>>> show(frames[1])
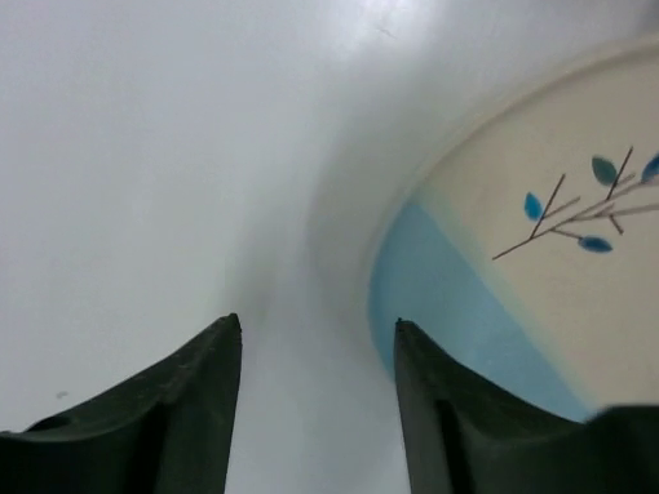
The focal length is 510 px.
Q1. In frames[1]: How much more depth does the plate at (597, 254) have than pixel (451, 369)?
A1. 0.129 meters

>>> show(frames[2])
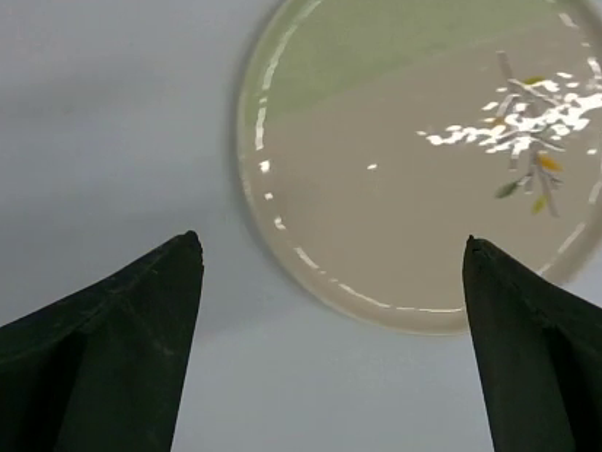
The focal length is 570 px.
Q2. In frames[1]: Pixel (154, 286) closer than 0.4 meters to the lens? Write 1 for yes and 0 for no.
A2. 1

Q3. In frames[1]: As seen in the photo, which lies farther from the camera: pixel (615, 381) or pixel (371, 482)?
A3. pixel (371, 482)

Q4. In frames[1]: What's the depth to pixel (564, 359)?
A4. 0.244 meters

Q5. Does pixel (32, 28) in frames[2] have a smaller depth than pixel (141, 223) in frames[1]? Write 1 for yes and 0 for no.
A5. 0

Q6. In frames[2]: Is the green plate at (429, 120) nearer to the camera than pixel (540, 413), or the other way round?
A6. pixel (540, 413)

